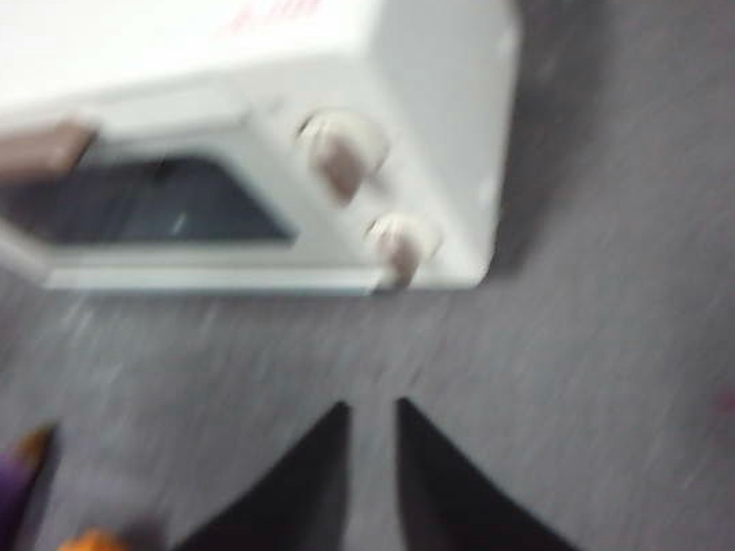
If you measured straight from the surface at <209, 284> to the tabletop at <631, 398> with a ruler, what would you get?

~275mm.

What's the depth of the tabletop at <631, 398> in this frame?

~308mm.

Which one is more in the foreground, the surface at <570, 527> or the surface at <156, 534>?

The surface at <570, 527>.

What's the distance between the surface at <34, 534> and the surface at <7, 279>?

~251mm.

quick q: the surface at <329, 169> farther from cam than the surface at <513, 163>?

No.

Please compute the straight-line distance between the surface at <156, 534> and the surface at <513, 163>.

~326mm.

How long would a straight line from the surface at <329, 169> to the surface at <570, 527> be?

~200mm.

